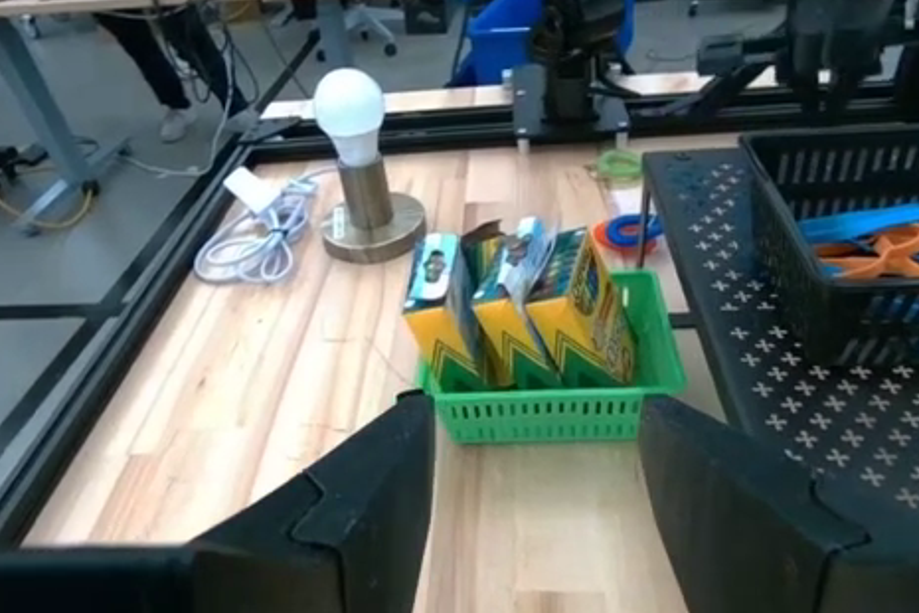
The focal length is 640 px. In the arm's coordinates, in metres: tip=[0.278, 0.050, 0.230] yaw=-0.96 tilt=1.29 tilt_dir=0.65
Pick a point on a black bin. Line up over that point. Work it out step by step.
Black bin: at (914, 252)
Spot straight below the gripper: below the picture
Offset right in the picture ~ 0.165 m
Offset up in the picture ~ 0.159 m
Picture right, in the arm's axes = (cos(yaw), sin(yaw)) = (cos(-0.96), sin(-0.96)) = (0.574, -0.819)
Picture up, in the arm's axes = (-sin(yaw), cos(yaw)) = (0.819, 0.574)
Move = offset right * picture right + offset up * picture up = 0.165 * (0.574, -0.819) + 0.159 * (0.819, 0.574) = (0.225, -0.044) m
Goal = tip + move = (0.278, 0.050) + (0.225, -0.044) = (0.503, 0.006) m
Length of the move = sqrt(0.225**2 + (-0.044)**2) = 0.229 m
Lined up before moving (within 0.02 m)? 0.229 >= 0.02, so no
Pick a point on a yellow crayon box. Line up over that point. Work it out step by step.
Yellow crayon box: at (528, 299)
Spot straight below the gripper: below the picture
Offset right in the picture ~ -0.003 m
Offset up in the picture ~ 0.223 m
Picture right, in the arm's axes = (cos(yaw), sin(yaw)) = (cos(-0.96), sin(-0.96)) = (0.574, -0.819)
Picture up, in the arm's axes = (-sin(yaw), cos(yaw)) = (0.819, 0.574)
Move = offset right * picture right + offset up * picture up = -0.003 * (0.574, -0.819) + 0.223 * (0.819, 0.574) = (0.181, 0.130) m
Goal = tip + move = (0.278, 0.050) + (0.181, 0.130) = (0.459, 0.180) m
Length of the move = sqrt(0.181**2 + 0.130**2) = 0.223 m
Lined up before moving (within 0.02 m)? 0.223 >= 0.02, so no
